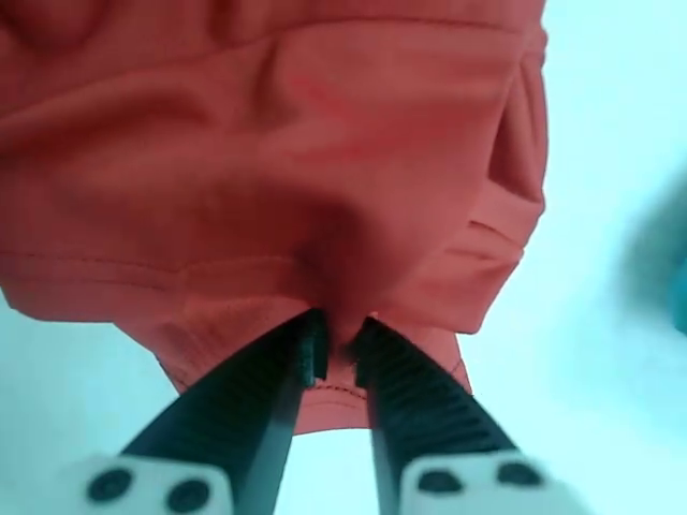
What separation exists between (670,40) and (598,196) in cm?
4.3

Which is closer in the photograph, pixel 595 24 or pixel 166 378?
pixel 595 24

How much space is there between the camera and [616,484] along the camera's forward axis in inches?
6.65

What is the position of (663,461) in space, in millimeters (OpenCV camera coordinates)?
(107, 70, 166)

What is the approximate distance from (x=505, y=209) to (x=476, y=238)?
0.036 ft

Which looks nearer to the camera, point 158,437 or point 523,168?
point 158,437

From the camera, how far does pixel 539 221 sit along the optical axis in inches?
5.51

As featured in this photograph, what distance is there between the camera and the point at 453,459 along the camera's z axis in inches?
3.17

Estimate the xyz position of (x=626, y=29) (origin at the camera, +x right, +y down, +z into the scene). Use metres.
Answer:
(0.070, -0.059, 0.125)

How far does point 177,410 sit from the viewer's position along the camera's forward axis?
0.09m

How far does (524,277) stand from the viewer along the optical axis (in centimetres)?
14.5

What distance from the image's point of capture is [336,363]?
0.14 meters

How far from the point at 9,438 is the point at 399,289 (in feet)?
0.47

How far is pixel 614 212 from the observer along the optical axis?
0.14 metres

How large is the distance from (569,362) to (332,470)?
0.09 m

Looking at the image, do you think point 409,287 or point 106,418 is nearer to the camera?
point 409,287

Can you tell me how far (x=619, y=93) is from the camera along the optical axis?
0.13 meters

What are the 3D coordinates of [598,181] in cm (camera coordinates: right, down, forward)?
(6.9, -2.1, 13.7)

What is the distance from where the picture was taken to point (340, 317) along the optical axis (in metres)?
0.14

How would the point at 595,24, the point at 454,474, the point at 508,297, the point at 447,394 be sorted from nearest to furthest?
the point at 454,474 < the point at 447,394 < the point at 595,24 < the point at 508,297

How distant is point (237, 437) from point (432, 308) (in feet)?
0.23

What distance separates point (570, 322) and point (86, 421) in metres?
0.16

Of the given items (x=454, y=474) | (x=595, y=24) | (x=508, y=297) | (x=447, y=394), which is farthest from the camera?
(x=508, y=297)
